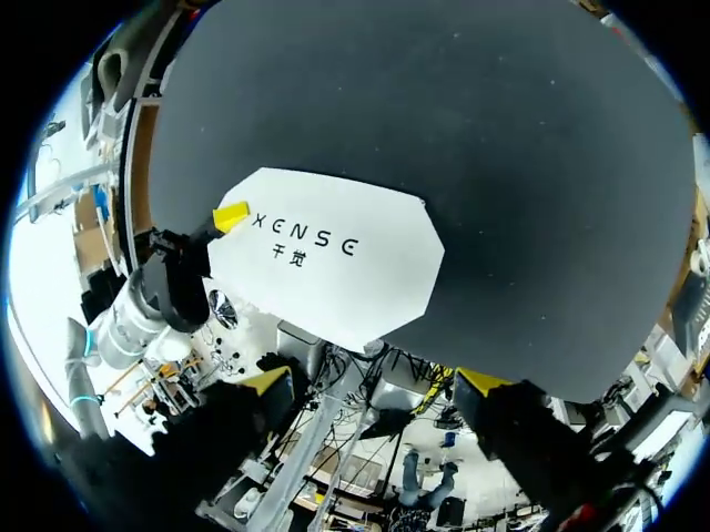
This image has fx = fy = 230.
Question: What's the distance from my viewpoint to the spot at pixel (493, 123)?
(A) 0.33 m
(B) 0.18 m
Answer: B

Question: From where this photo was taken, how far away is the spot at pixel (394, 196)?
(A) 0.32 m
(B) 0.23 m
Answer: B

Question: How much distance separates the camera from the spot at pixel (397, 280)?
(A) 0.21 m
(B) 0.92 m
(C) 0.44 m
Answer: A

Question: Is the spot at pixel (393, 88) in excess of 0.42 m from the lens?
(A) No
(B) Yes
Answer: A

